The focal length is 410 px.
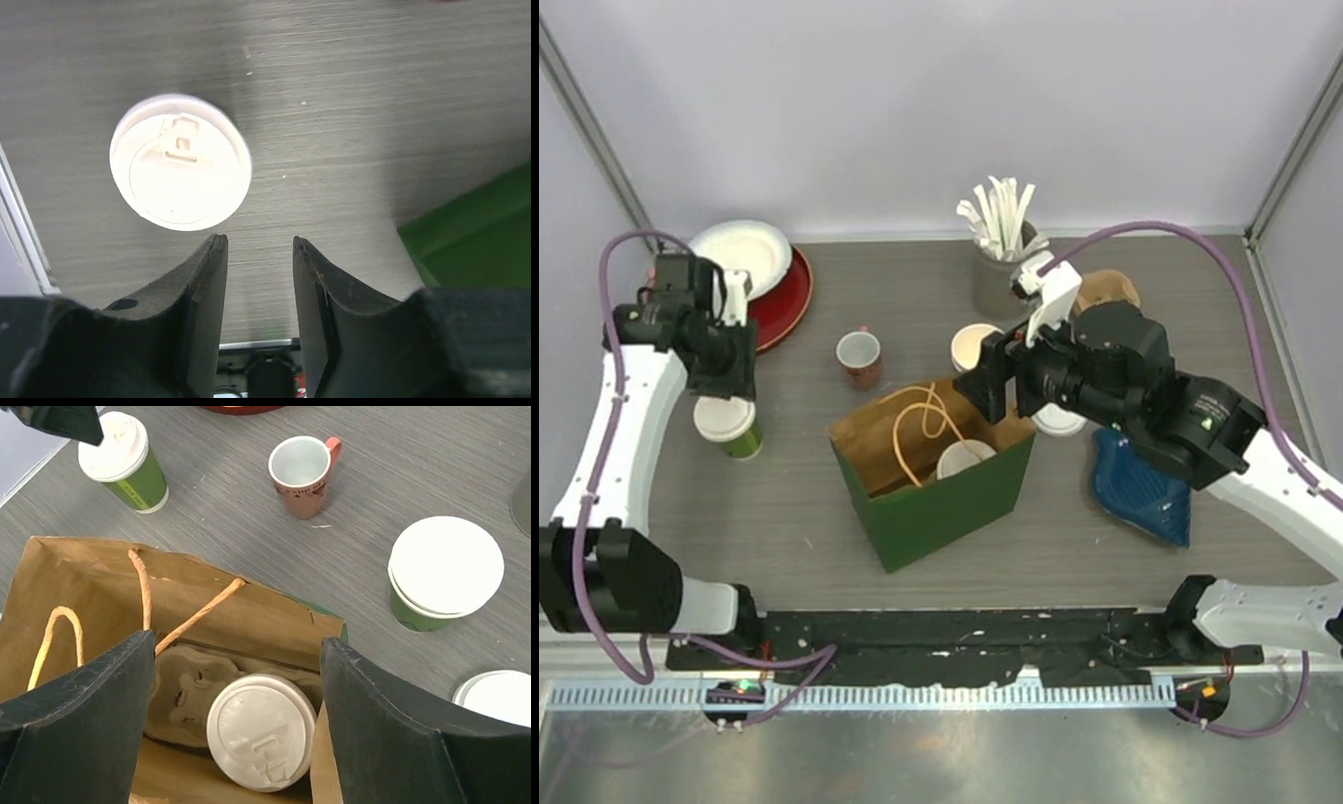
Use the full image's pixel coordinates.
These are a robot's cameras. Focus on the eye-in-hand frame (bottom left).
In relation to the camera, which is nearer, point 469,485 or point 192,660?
point 192,660

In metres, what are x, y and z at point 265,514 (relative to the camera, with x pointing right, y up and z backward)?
(-0.001, 0.119, -0.543)

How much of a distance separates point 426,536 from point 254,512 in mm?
246

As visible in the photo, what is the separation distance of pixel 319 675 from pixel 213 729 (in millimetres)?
137

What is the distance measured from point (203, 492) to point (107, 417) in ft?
0.500

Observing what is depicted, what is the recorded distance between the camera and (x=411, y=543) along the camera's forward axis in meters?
0.365

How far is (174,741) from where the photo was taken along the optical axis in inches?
16.45

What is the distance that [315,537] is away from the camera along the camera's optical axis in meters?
0.520

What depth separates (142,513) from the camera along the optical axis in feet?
1.892

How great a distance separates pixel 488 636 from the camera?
0.450m

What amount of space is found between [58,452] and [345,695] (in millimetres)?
694

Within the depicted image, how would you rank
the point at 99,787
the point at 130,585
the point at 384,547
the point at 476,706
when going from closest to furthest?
the point at 99,787
the point at 130,585
the point at 476,706
the point at 384,547

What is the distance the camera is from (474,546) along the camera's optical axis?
1.161 feet

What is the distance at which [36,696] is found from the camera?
3.39 inches

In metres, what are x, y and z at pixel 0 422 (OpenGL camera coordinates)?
(-0.411, 0.284, -0.608)

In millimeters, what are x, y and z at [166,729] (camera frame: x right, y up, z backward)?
(-107, -133, -438)

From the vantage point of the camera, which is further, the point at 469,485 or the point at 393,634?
the point at 469,485

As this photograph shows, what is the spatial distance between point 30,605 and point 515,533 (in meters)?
0.499

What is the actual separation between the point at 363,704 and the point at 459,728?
0.030 m

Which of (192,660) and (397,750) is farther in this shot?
(192,660)

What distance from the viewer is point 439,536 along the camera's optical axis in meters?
0.362

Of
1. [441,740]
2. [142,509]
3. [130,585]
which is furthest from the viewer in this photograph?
[142,509]

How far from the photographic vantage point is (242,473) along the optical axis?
1.868ft
